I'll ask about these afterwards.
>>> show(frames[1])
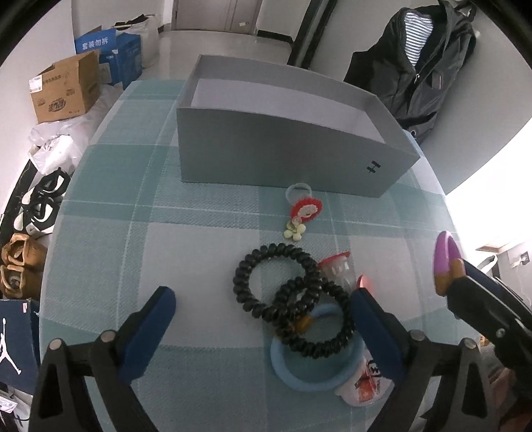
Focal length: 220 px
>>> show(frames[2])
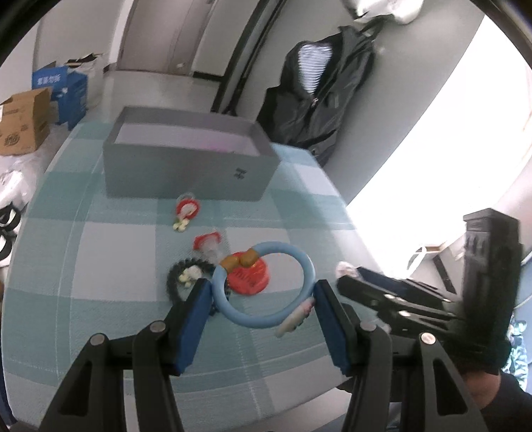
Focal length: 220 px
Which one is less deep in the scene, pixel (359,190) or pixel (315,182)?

Pixel (315,182).

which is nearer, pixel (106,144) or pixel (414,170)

Pixel (106,144).

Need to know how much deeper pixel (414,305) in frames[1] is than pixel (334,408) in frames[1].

About 0.051 meters.

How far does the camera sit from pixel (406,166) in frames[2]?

About 0.423 meters.

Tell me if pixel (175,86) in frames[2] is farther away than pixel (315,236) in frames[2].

Yes.

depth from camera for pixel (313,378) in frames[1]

About 0.102 meters.

